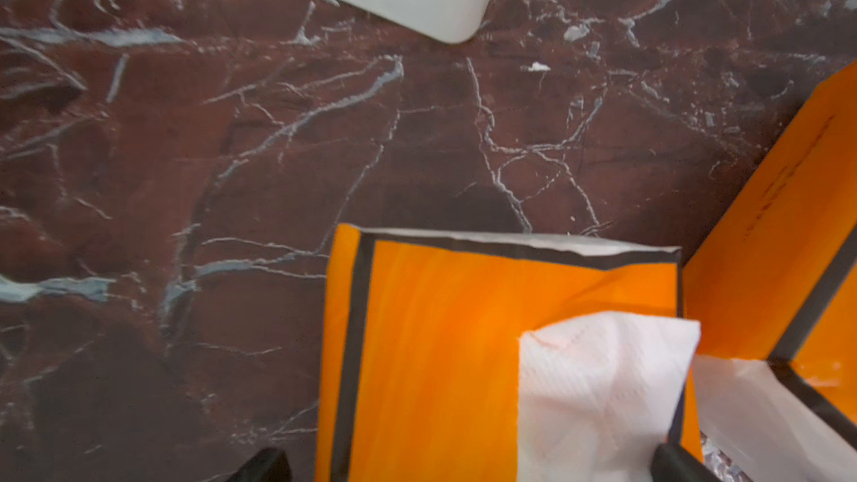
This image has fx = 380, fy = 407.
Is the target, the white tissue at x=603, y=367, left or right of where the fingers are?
right
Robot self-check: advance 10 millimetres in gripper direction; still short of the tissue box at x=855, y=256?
yes
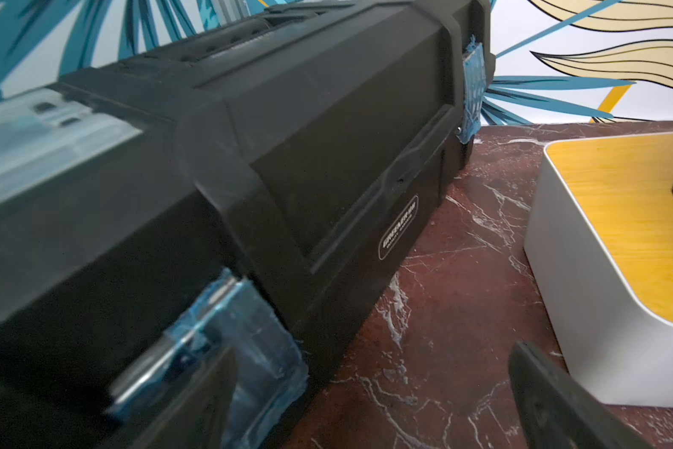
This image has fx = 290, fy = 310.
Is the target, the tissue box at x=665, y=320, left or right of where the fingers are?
right
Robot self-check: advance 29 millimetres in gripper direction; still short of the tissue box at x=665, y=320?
no
